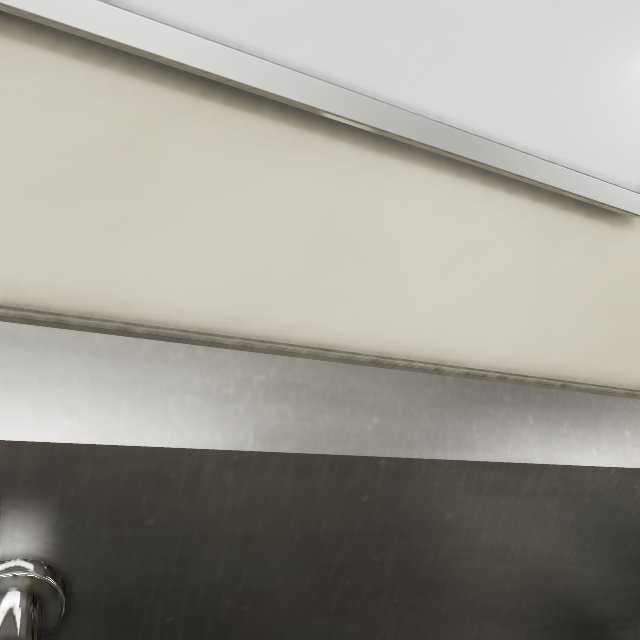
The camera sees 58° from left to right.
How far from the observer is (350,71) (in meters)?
0.353

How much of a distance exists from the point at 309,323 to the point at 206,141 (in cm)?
14.1

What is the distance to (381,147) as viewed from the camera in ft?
1.287

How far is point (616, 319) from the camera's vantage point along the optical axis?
20.98 inches

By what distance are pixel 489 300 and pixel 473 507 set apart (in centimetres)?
16.3

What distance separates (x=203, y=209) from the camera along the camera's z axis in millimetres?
360

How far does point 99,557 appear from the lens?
0.341 m

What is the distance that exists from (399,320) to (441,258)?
0.056 metres

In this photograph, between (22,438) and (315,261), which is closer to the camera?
(22,438)

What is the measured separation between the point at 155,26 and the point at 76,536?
28.2 centimetres

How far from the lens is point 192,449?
0.342 meters

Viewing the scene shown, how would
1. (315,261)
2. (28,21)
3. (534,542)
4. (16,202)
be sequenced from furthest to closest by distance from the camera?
(534,542) → (315,261) → (16,202) → (28,21)

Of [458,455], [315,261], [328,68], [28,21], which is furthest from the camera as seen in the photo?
[458,455]

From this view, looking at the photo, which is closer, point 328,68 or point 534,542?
point 328,68

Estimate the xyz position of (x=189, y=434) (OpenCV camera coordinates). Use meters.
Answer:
(-0.077, 0.068, 0.344)

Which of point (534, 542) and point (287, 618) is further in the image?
point (534, 542)

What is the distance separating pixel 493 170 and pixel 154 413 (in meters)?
0.285

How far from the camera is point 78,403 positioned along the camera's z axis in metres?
0.322

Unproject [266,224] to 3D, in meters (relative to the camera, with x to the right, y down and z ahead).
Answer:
(-0.035, -0.062, 0.379)

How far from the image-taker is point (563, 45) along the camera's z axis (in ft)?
1.324

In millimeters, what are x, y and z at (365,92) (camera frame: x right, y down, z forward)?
(28, -141, 361)

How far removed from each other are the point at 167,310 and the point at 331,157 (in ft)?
0.478

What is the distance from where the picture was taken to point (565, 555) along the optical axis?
515mm
